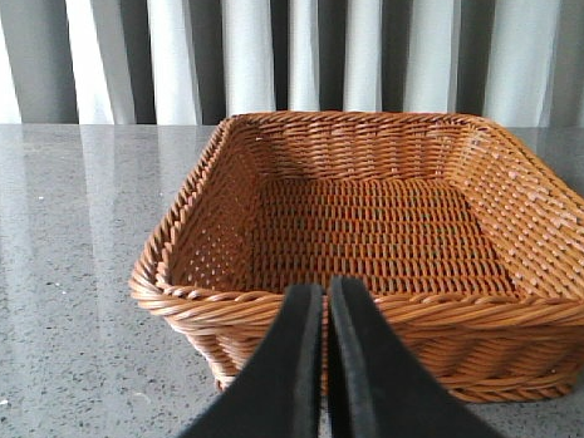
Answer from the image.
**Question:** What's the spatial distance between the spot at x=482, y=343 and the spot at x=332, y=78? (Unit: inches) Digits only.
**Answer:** 21.2

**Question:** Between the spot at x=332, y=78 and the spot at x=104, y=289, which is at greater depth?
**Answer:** spot at x=332, y=78

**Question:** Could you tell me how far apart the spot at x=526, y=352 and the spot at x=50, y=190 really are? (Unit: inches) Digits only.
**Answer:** 17.5

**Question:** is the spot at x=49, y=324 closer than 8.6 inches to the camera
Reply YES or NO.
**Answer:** NO

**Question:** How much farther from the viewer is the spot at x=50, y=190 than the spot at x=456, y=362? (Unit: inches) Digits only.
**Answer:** 11.3

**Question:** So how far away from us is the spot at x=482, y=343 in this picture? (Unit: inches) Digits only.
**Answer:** 10.8

